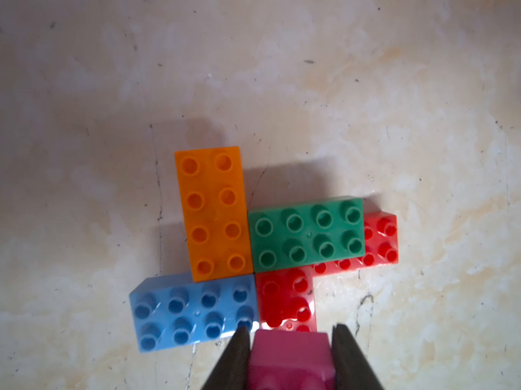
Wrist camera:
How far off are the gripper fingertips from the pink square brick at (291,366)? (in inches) roughly 0.6 in
